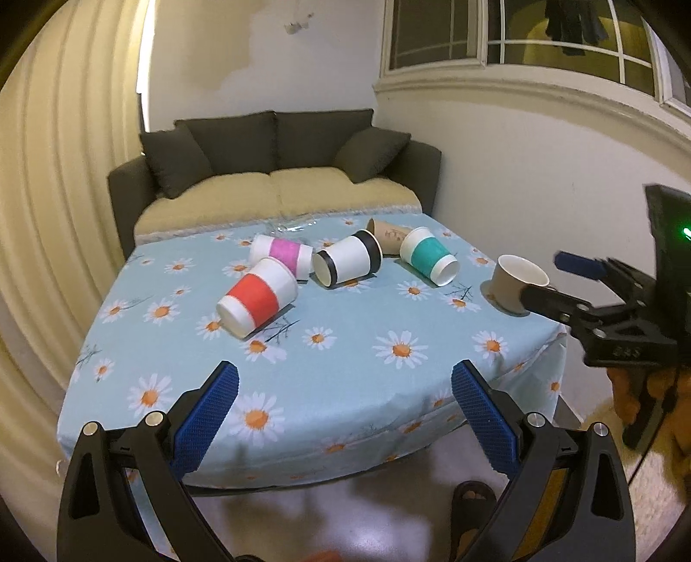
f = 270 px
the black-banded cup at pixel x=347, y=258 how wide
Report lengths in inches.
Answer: about 2.5 inches
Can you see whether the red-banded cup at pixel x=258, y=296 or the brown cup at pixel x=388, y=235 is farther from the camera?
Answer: the brown cup
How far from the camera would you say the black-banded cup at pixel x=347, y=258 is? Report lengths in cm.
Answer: about 39.5 centimetres
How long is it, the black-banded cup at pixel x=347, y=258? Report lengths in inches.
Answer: about 4.3 inches
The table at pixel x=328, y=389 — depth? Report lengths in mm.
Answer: about 265 millimetres
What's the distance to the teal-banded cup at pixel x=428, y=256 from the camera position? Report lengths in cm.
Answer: about 42.3 centimetres
